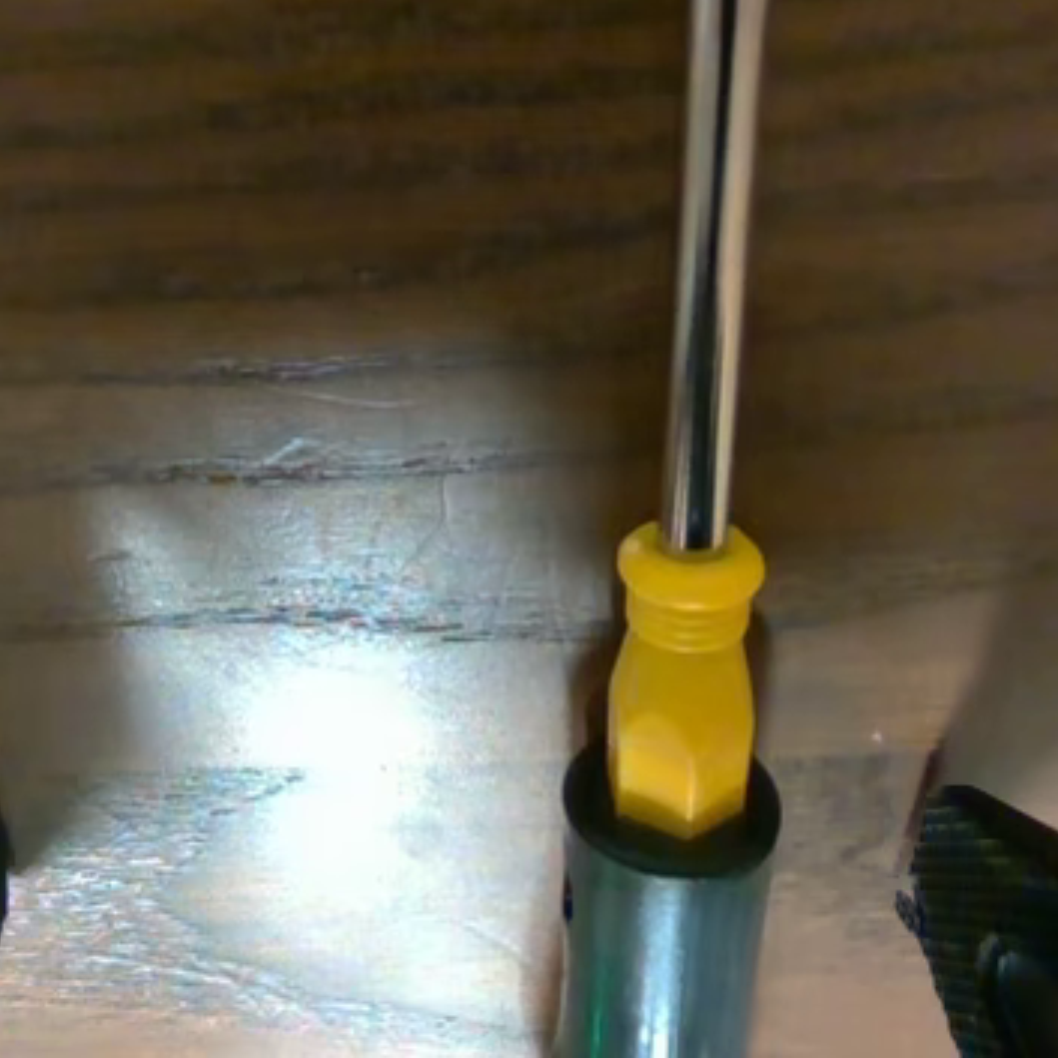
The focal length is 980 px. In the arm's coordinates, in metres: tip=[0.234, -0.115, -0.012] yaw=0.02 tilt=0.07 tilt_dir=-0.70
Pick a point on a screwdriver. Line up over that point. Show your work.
Screwdriver: at (669, 792)
Going straight down, the gripper lands at: (434, 840)
Gap right in the picture ≈ 0.018 m
Gap up in the picture ≈ 0.021 m
Picture right, in the arm's axes = (cos(yaw), sin(yaw)) = (cos(0.02), sin(0.02)) = (1.000, 0.020)
Picture up, in the arm's axes = (-sin(yaw), cos(yaw)) = (-0.020, 1.000)
Move = gap right × picture right + gap up × picture up = 0.018 × (1.000, 0.020) + 0.021 × (-0.020, 1.000) = (0.018, 0.021) m
Goal = tip + move = (0.234, -0.115) + (0.018, 0.021) = (0.252, -0.094) m
Distance to move = √(0.018² + 0.021²) = 0.028 m
Lined up before moving (within 0.02 m)? 0.028 ≥ 0.02, so no
